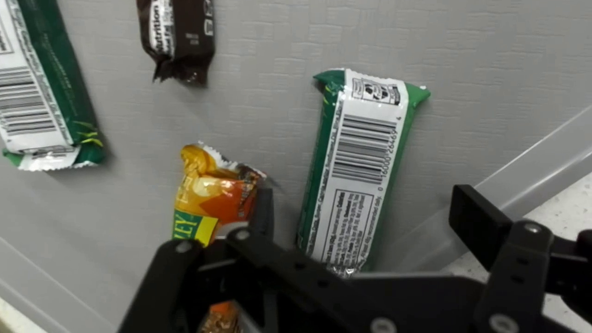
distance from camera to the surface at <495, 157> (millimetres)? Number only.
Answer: 181
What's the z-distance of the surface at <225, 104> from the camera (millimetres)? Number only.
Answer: 180
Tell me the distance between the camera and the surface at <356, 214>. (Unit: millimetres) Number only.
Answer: 173
